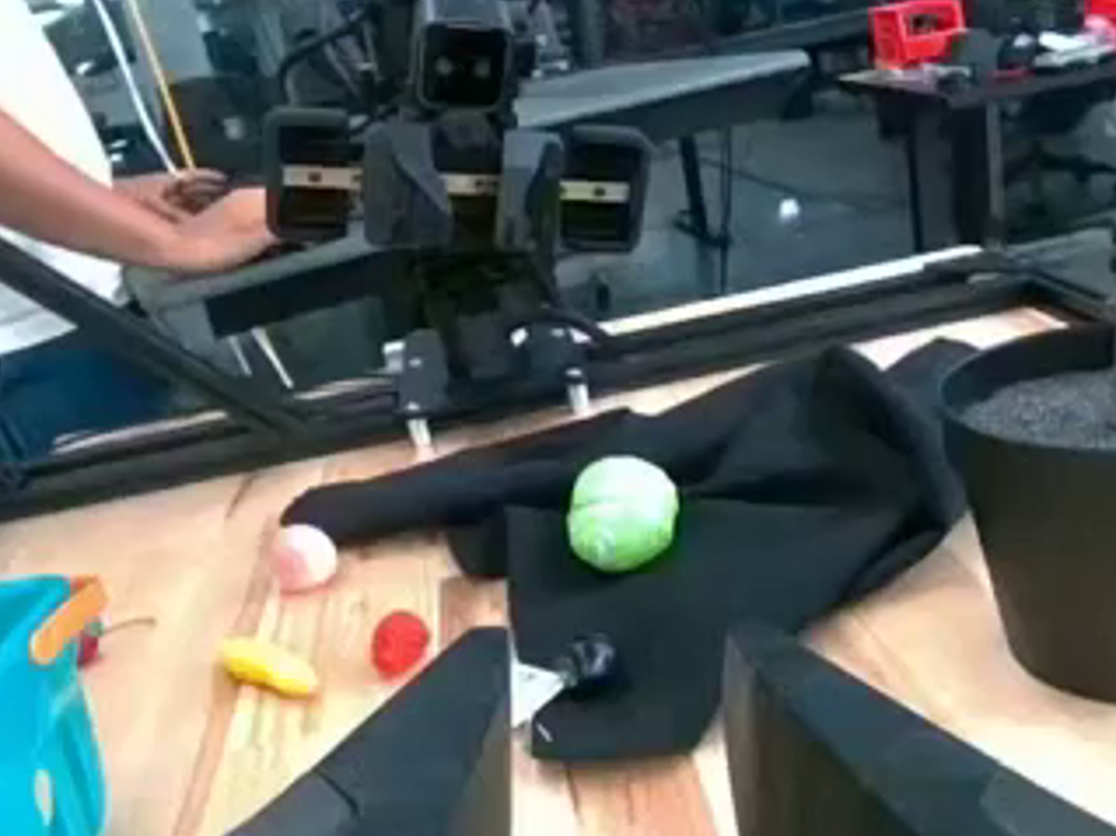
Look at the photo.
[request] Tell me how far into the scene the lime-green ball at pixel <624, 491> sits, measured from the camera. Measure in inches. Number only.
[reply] 19.9
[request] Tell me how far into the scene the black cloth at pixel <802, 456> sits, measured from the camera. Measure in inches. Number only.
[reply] 21.2
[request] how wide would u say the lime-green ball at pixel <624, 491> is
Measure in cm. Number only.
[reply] 4.7
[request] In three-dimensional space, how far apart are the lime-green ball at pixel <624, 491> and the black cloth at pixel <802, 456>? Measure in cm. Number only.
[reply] 9.4
